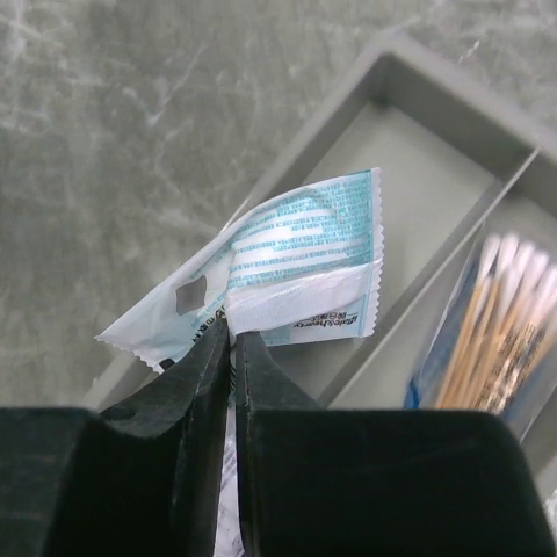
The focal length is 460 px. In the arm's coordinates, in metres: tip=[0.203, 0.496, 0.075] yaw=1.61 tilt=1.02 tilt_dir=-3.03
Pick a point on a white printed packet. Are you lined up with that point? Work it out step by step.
White printed packet: at (291, 273)
Going straight down, the gripper lands at: (233, 332)
Error right in the picture ≈ 0.020 m
Error up in the picture ≈ 0.017 m
Picture right, in the arm's axes = (cos(yaw), sin(yaw)) = (cos(1.61), sin(1.61)) = (-0.039, 0.999)
Picture up, in the arm's axes = (-sin(yaw), cos(yaw)) = (-0.999, -0.039)
Move = error right × picture right + error up × picture up = 0.020 × (-0.039, 0.999) + 0.017 × (-0.999, -0.039) = (-0.018, 0.019) m
Target = tip + move = (0.203, 0.496) + (-0.018, 0.019) = (0.185, 0.515) m
Length of the move = √((-0.018)² + 0.019²) = 0.026 m
Lined up (within 0.02 m)? 0.026 ≥ 0.02, so no
